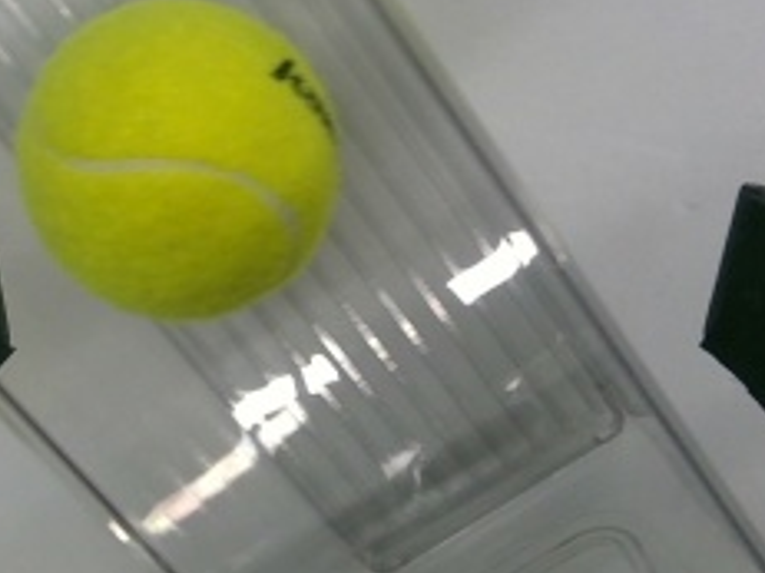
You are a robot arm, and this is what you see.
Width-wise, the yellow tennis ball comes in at 6.1 cm.
